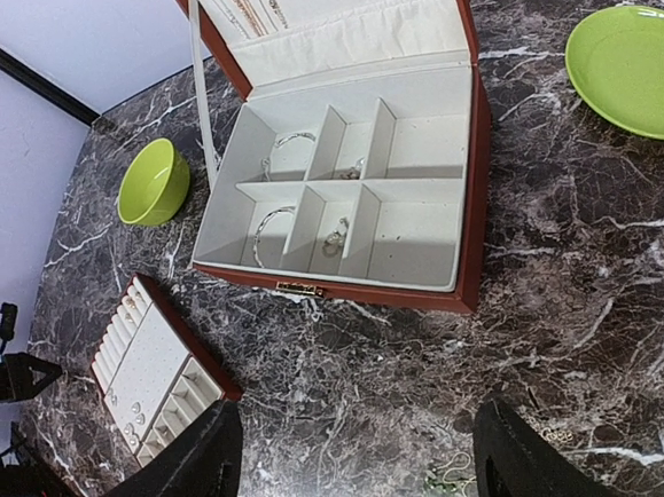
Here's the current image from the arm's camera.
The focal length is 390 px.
Question: Does the lime-green plate at (x=643, y=66) appear to the left or to the right of the box at (x=350, y=188) in the frame?
Answer: right

Question: Gripper should approach the lime-green plate at (x=643, y=66). Up or down in the image?
Answer: up

Question: vertically in the picture, does the lime-green plate at (x=643, y=66) go down or up to reach the box at (x=350, y=188)?
Answer: down

